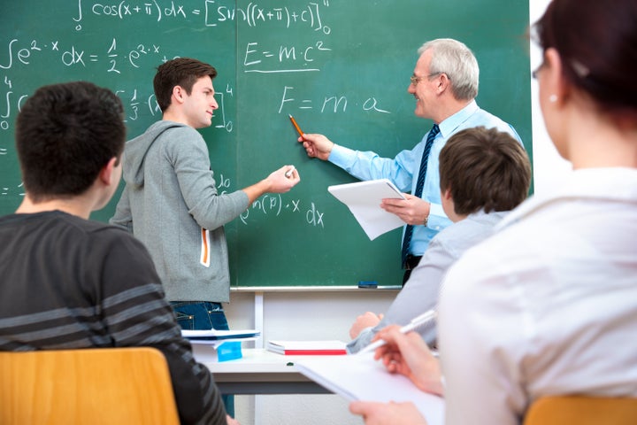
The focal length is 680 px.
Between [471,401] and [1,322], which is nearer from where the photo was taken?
[471,401]

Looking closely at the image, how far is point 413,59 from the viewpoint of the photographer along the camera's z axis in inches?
135

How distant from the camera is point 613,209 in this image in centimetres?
75

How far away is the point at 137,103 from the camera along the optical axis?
136 inches

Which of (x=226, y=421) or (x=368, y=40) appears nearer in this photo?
(x=226, y=421)

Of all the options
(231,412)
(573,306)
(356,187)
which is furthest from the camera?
(231,412)

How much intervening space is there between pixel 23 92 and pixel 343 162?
169 cm

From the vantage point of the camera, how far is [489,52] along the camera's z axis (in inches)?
135

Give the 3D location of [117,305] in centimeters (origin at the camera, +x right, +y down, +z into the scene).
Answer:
(-40, 18, 134)

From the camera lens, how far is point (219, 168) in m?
3.43

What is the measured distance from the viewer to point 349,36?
344cm

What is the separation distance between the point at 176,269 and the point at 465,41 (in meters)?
1.81

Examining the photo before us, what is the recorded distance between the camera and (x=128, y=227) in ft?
11.0

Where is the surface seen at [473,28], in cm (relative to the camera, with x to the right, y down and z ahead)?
(78, -92, 343)

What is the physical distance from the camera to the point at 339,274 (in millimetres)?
3387

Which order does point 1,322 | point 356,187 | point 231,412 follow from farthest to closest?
point 231,412 > point 356,187 > point 1,322

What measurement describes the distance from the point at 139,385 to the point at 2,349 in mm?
347

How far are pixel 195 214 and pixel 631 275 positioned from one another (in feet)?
7.80

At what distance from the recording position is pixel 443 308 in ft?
2.53

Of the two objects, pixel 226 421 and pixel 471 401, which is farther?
pixel 226 421

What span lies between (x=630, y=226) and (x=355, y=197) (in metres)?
2.03

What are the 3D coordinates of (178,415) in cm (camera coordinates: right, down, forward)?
(-28, 41, 137)

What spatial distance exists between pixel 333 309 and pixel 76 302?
2.24 m
